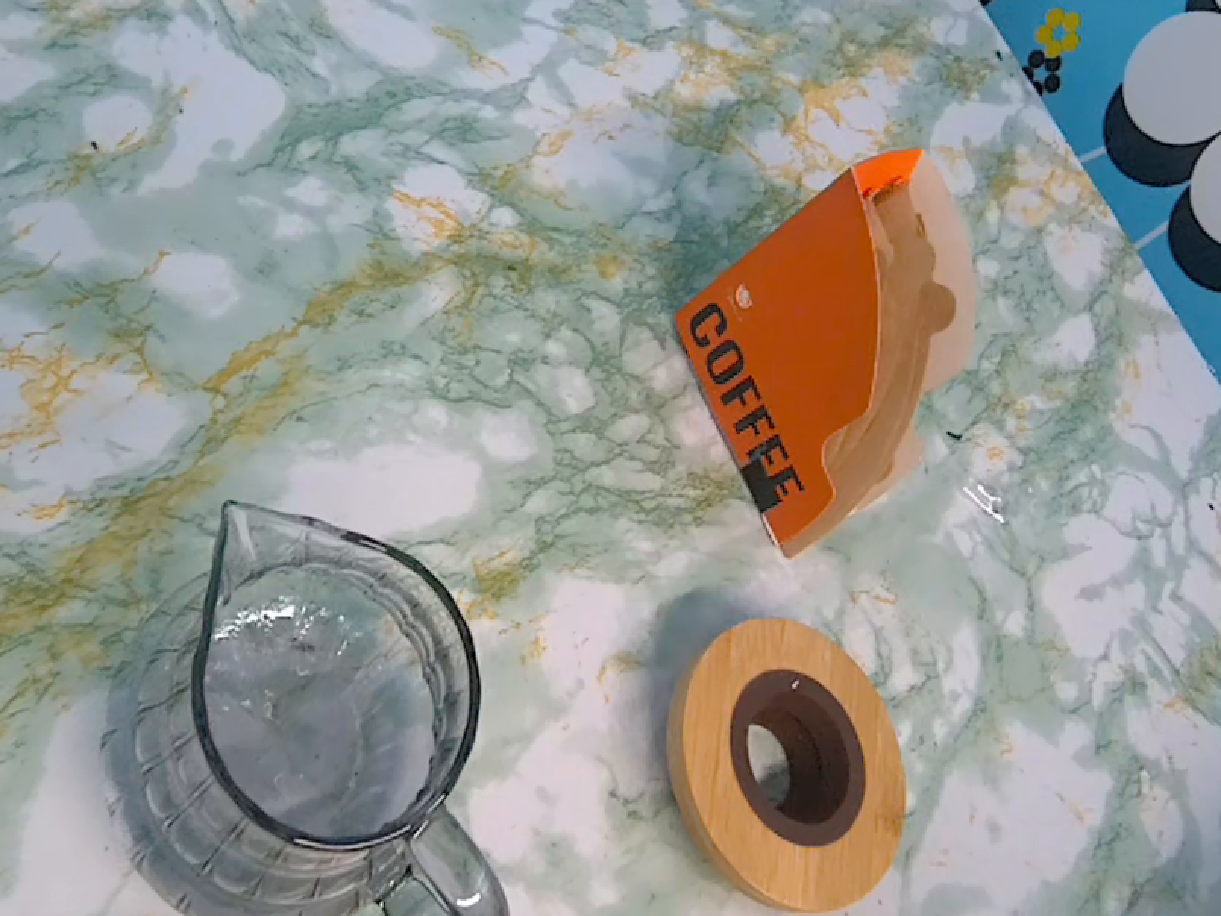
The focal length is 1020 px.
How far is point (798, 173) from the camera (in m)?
0.567
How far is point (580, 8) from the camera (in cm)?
55.2
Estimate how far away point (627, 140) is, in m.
0.525
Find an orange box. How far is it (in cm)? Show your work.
Location: (827, 332)
Endpoints: (769, 237), (919, 443)
Size in pixels = sqrt((919 - 769)**2 + (443 - 237)**2) = 255 px
Actual size ~ 10.3 cm
Distance = focal length * actual size / size in pixels = 1020 * 10.3 / 255 = 41.2 cm
